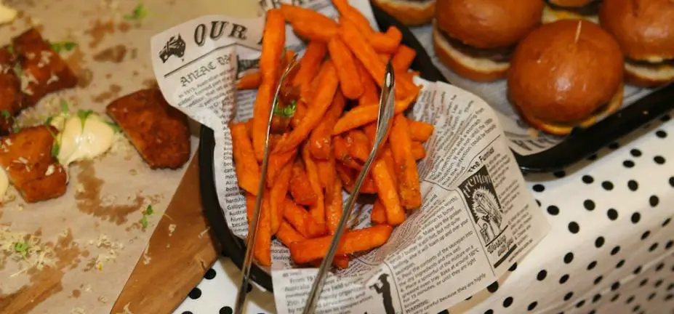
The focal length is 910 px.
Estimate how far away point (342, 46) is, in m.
0.499
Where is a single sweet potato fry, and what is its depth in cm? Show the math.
Location: (267, 77)
Endpoints: (257, 160), (276, 9)
Apparent size = √((276 - 257)² + (160 - 9)²) = 152 px
True size ≈ 8.3 cm
Distance = focal length · true size / apparent size = 910 · 8.3 / 152 = 49.7 cm
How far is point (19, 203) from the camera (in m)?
0.517
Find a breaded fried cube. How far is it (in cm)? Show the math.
Location: (153, 128)
Endpoints: (123, 96), (185, 162)
Apparent size = √((185 - 123)² + (162 - 96)²) = 91 px
True size ≈ 5.3 cm
Distance = focal length · true size / apparent size = 910 · 5.3 / 91 = 53.0 cm
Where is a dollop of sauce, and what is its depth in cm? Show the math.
Location: (81, 137)
Endpoints: (56, 140), (114, 131)
Apparent size = √((114 - 56)² + (140 - 131)²) = 59 px
True size ≈ 3.5 cm
Distance = focal length · true size / apparent size = 910 · 3.5 / 59 = 54.0 cm
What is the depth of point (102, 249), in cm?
49.3
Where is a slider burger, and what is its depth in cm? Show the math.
Location: (566, 76)
Endpoints: (516, 108), (616, 43)
Apparent size = √((616 - 516)² + (108 - 43)²) = 119 px
True size ≈ 6.7 cm
Distance = focal length · true size / apparent size = 910 · 6.7 / 119 = 51.2 cm
